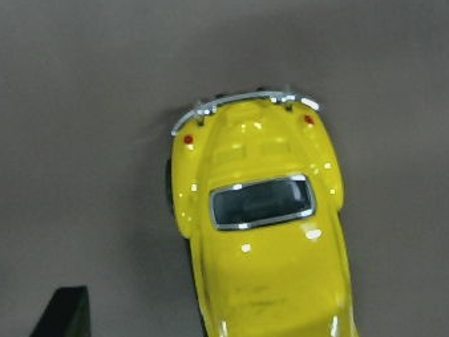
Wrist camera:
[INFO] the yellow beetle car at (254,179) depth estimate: 154 mm
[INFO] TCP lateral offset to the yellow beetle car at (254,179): 5 mm left
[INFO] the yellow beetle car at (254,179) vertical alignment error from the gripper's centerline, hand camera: 34 mm up
